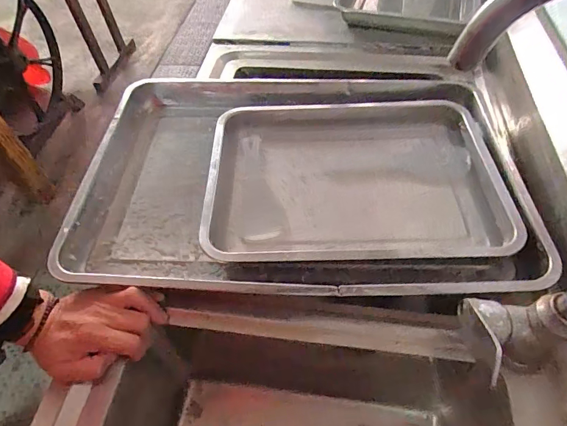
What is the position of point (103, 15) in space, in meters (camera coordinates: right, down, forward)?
(-1.071, -1.173, 2.289)

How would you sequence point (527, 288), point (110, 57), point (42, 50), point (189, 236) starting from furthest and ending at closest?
1. point (110, 57)
2. point (42, 50)
3. point (189, 236)
4. point (527, 288)

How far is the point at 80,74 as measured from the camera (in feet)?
7.180

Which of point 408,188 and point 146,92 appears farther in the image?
point 146,92

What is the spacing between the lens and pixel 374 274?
0.485 meters

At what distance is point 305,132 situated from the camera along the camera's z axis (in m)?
0.620

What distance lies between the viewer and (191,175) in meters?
0.586

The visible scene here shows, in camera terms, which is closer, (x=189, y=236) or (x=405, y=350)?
(x=405, y=350)

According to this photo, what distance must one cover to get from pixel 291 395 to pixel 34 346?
1.235 ft

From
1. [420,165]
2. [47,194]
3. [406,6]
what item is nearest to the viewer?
[420,165]

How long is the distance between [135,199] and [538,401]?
54.4cm

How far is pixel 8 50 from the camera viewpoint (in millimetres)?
1633

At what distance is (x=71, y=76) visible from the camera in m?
2.174

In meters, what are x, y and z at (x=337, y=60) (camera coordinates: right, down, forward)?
(0.110, -0.312, 0.786)

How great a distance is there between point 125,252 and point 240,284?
0.177 meters

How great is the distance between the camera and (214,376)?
24.06 inches

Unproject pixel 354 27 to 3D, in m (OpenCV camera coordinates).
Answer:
(0.154, -0.402, 0.834)

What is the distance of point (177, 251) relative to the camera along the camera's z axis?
505 mm

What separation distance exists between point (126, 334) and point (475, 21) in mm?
434

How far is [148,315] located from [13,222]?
4.909 ft

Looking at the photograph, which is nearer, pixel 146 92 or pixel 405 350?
pixel 405 350

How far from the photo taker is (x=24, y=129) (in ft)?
5.346

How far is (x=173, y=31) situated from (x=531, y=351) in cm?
241.0
